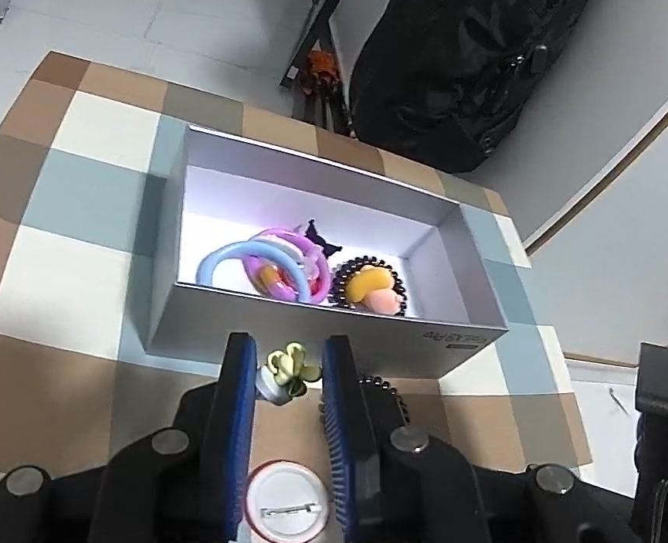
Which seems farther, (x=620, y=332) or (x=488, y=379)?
(x=620, y=332)

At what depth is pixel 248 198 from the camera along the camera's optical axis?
0.27 m

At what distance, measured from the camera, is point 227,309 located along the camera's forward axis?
7.32 inches

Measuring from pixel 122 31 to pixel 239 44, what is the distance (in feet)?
1.13

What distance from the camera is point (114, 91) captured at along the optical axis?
295mm

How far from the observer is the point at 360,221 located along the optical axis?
301mm

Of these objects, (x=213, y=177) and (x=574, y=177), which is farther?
(x=574, y=177)

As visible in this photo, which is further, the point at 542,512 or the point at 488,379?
the point at 488,379

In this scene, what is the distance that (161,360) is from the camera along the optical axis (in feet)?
0.69

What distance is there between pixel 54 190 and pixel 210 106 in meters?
0.15

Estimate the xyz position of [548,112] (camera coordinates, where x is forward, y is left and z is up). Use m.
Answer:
(0.552, -0.285, 0.200)

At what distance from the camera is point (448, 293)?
29.8 centimetres

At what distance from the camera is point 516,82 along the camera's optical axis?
51.8 cm

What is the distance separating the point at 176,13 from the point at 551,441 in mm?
1377

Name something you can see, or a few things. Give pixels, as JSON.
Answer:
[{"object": "flower ring", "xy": [287, 371]}]

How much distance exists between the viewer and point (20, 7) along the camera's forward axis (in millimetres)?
880

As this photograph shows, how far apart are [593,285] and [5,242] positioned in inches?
30.13

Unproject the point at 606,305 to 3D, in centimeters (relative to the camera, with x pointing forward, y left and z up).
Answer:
(76.1, -49.5, -6.9)
